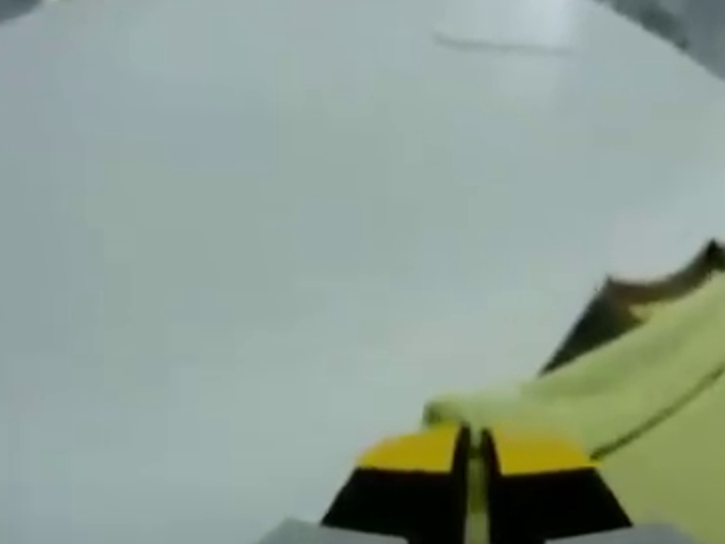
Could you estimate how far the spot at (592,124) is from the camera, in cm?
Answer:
34.5cm
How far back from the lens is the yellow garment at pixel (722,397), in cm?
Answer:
15.4cm
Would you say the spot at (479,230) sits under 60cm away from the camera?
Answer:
yes
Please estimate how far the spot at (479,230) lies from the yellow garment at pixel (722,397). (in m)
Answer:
0.170m
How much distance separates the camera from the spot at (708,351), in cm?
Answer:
17.1cm
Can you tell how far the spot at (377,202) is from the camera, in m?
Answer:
0.246m
